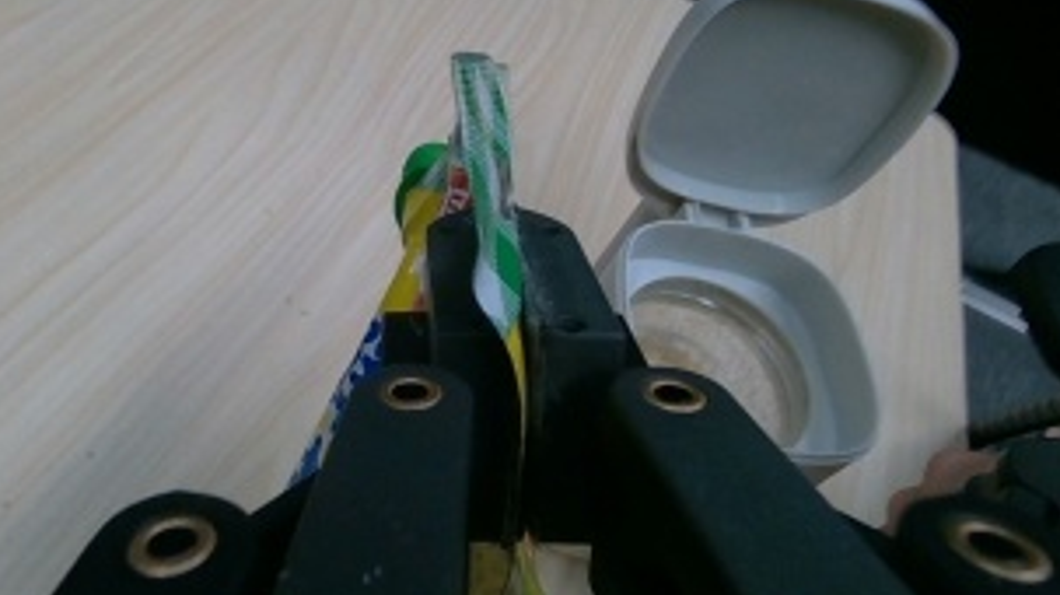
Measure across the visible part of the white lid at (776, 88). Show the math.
Actual size ≈ 7.6 cm
Edges: (657, 66), (925, 116)
Size in the image = √((925 - 657)² + (116 - 66)²) = 273 px
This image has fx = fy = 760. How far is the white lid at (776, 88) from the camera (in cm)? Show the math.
Distance from the camera = focal length · actual size / size in the image = 760 · 7.6 / 273 = 21.2 cm
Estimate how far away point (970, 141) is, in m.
1.340
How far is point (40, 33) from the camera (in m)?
0.371
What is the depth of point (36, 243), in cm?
29.6
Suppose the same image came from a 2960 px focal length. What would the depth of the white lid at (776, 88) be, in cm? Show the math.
Distance from the camera = focal length · actual size / size in the image = 2960 · 7.6 / 273 = 82.4 cm
